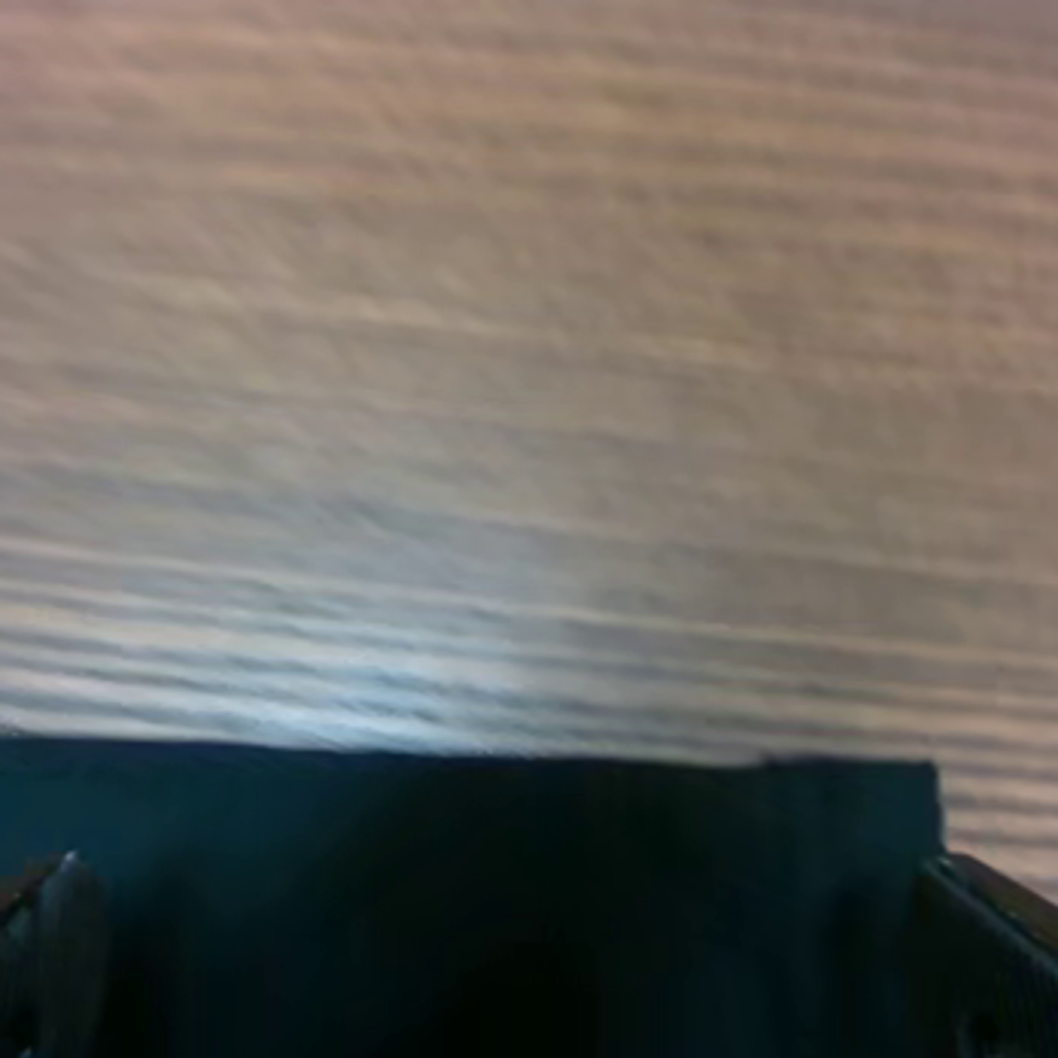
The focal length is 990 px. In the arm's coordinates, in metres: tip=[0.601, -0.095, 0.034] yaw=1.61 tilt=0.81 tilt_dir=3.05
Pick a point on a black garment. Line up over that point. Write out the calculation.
Black garment: at (411, 922)
Going straight down, the gripper lands at: (466, 911)
Offset right in the image ≈ -0.007 m
Offset up in the image ≈ -0.002 m
Image right, in the arm's axes = (cos(yaw), sin(yaw)) = (cos(1.61), sin(1.61)) = (-0.039, 0.999)
Image up, in the arm's axes = (-sin(yaw), cos(yaw)) = (-0.999, -0.039)
Move = offset right × image right + offset up × image up = -0.007 × (-0.039, 0.999) + (-0.002) × (-0.999, -0.039) = (0.002, -0.007) m
Goal = tip + move = (0.601, -0.095) + (0.002, -0.007) = (0.603, -0.102) m
Distance to move = √(0.002² + (-0.007)²) = 0.007 m
Lined up before the move (within 0.02 m)? 0.007 < 0.02, so yes
